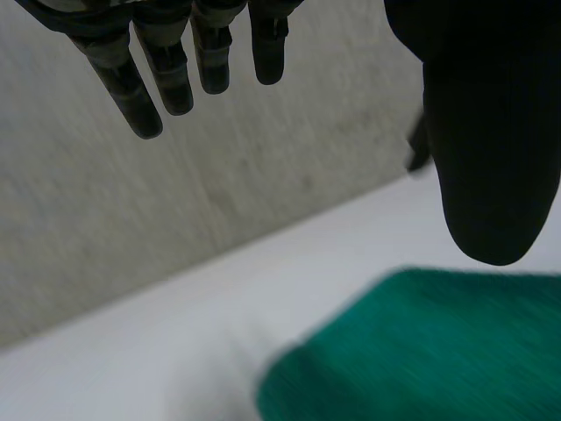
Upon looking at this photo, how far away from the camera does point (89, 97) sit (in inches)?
21.45

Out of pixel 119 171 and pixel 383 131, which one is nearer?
pixel 119 171

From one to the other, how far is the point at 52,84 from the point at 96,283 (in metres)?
0.322

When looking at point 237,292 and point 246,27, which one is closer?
point 237,292

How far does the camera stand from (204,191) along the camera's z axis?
2.072 ft

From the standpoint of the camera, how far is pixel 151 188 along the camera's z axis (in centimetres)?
59.4

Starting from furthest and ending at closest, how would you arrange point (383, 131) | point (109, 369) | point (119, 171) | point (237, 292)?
point (383, 131) > point (119, 171) > point (237, 292) > point (109, 369)

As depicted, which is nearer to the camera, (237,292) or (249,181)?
(237,292)

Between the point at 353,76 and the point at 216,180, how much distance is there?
1.219 ft

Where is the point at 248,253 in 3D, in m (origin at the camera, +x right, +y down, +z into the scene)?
(-0.059, 0.072, 0.624)

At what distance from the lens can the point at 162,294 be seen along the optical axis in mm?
554

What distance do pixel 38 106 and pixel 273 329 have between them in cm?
48.6

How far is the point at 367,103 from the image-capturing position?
0.756 meters

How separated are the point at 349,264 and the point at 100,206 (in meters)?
0.411

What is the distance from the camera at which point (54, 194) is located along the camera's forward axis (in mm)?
538

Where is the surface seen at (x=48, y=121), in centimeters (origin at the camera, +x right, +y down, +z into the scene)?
(-35.9, -14.2, 52.6)

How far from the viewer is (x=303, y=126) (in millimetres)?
699

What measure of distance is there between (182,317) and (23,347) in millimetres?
285

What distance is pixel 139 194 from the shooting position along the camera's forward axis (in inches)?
23.13

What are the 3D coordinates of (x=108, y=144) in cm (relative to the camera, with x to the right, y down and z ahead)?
(-28.4, -11.4, 56.2)

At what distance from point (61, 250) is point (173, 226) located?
178 mm

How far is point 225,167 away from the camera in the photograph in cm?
64.3

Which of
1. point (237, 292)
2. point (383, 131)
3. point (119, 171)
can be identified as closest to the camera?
point (237, 292)
